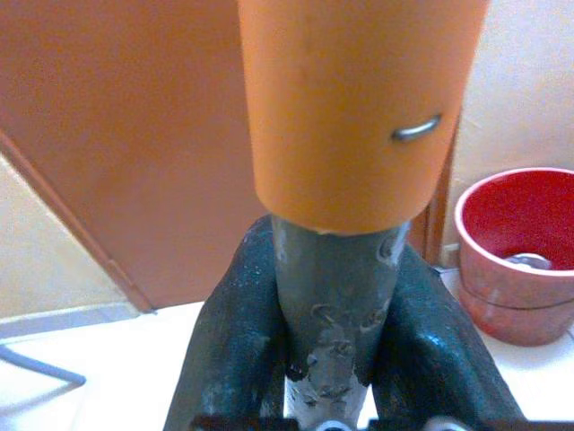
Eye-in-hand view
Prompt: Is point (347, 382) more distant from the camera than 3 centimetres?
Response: Yes.

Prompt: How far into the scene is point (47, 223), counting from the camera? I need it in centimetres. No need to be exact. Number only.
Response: 82

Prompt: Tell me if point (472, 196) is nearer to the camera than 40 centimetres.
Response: No.

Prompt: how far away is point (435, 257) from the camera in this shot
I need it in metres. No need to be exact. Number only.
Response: 0.92

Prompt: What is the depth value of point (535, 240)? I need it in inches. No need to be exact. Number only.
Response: 33

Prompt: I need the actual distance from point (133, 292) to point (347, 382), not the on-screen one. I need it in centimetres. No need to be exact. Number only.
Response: 100

